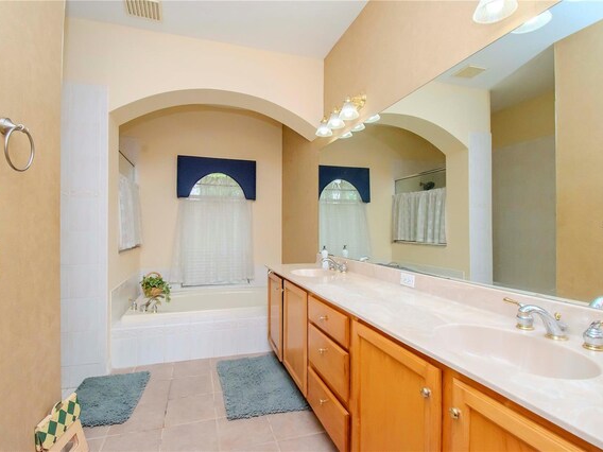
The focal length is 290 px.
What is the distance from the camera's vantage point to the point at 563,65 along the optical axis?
3.49 ft

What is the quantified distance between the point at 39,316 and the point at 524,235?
2.01 m

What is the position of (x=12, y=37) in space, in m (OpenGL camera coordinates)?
(-0.99, 0.64, -1.00)

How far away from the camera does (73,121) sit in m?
2.33

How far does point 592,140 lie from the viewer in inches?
39.1

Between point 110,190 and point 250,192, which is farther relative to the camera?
point 250,192

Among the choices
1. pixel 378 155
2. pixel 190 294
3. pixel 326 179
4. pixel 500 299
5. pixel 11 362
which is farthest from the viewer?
pixel 190 294

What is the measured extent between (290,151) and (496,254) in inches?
114

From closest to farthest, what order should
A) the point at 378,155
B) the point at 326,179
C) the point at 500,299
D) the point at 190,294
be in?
the point at 500,299, the point at 378,155, the point at 326,179, the point at 190,294

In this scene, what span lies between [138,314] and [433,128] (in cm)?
282

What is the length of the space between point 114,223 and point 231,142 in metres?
1.97

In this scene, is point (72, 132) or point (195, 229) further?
point (195, 229)

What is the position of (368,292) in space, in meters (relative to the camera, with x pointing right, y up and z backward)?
(0.37, -0.37, -1.64)

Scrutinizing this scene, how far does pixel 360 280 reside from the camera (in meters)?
2.02

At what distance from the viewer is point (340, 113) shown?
2429 millimetres

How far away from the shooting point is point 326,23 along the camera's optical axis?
94.9 inches

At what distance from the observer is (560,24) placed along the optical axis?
1071 mm

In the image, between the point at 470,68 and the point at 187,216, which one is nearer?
the point at 470,68

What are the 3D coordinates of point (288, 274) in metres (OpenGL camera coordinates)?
(-0.10, -0.36, -2.22)

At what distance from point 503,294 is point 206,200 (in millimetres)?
3428

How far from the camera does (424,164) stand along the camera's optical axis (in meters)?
1.79

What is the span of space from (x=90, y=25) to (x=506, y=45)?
2.91m

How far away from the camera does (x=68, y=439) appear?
1.36 meters
